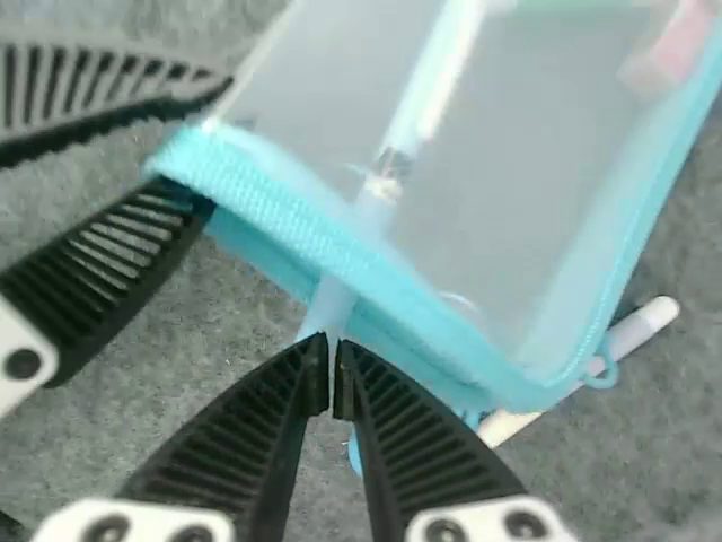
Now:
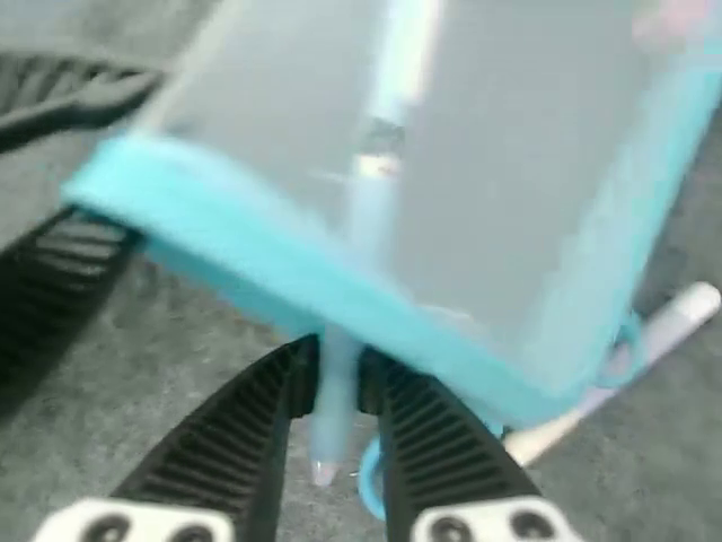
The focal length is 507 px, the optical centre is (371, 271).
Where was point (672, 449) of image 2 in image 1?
[627, 441]
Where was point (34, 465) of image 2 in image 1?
[49, 416]
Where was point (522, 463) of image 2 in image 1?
[495, 443]
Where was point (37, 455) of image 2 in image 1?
[53, 407]
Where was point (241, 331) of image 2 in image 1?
[253, 307]
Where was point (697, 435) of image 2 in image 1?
[650, 429]
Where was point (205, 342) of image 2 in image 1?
[220, 314]
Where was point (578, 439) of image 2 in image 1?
[545, 426]
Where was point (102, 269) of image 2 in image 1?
[166, 239]
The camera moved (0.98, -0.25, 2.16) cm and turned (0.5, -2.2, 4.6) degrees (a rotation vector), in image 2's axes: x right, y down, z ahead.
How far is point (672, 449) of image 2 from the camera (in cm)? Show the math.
Match in image 1: (627, 441)
Lens distortion: small
Corrected for the turn = (627, 441) rotated by (-0.5, 2.2, -4.6) degrees = (666, 427)
Shift in y = 427 − 449 = -22 px
Pixels from centre = 427 − 271 = 156 px
Depth = (focal length × move down − pixels from centre × move ahead) ÷ shift = (507 × (-0.25) − 156 × 2.16) ÷ (-22) = (-126.75 − 336.96) ÷ (-22) = -463.71 ÷ (-22) = 21.1 cm
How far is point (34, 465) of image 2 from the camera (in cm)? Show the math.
Match in image 1: (49, 416)
Lens distortion: small
Corrected for the turn = (49, 416) rotated by (-0.5, 2.2, -4.6) degrees = (87, 442)
Shift in x = 87 − 34 = 53 px
Pixels from centre = 87 − 371 = -284 px
Depth = (focal length × move right − pixels from centre × move ahead) ÷ shift = (507 × 0.98 − (-284) × 2.16) ÷ 53 = (496.86 − (-613.44)) ÷ 53 = 1110.3 ÷ 53 = 20.9 cm
